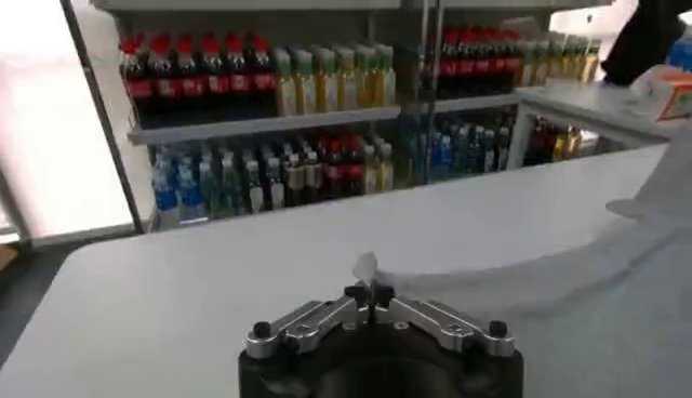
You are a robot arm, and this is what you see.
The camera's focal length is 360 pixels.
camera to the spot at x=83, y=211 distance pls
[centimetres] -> 170.0 cm
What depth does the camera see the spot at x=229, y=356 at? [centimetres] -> 28.7 cm
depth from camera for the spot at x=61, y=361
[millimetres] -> 284 mm
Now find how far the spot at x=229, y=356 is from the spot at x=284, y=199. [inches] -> 41.1 in
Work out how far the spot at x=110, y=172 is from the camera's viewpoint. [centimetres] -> 166.3 cm
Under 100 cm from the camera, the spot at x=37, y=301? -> no
